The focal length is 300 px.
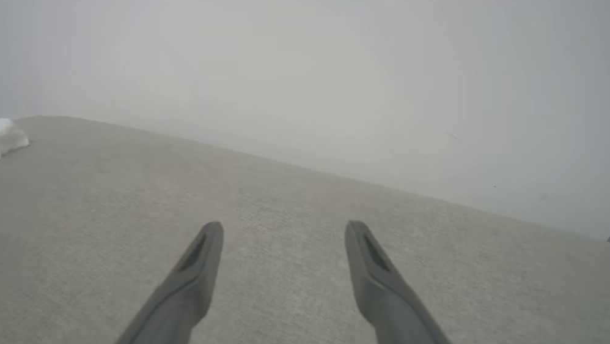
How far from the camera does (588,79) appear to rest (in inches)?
14.28

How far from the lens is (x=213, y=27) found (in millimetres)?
441

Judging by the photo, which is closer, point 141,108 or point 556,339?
point 556,339

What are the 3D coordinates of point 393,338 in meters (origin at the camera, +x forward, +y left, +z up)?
(0.069, -0.020, -0.037)

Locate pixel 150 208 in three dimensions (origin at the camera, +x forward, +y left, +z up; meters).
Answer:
(0.272, 0.146, -0.035)

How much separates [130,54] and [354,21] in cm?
38.2

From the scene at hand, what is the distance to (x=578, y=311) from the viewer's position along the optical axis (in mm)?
209

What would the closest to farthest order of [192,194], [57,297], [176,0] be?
[57,297]
[192,194]
[176,0]

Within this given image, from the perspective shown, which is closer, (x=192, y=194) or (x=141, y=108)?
(x=192, y=194)

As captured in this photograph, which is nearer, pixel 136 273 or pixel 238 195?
pixel 136 273

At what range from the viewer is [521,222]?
289 mm

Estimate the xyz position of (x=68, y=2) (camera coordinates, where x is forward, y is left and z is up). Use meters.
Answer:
(0.484, 0.414, 0.300)

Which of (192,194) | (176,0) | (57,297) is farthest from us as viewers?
(176,0)

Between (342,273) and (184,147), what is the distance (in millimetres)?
273

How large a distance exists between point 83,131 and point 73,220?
258 millimetres

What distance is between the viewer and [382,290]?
7.9 centimetres

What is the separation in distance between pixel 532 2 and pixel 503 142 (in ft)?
0.541

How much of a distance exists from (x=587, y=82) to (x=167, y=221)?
481mm

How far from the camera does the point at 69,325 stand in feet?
0.569

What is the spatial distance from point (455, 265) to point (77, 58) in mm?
690

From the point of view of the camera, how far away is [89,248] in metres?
0.226

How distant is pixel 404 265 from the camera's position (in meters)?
0.233

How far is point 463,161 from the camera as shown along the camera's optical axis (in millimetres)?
441
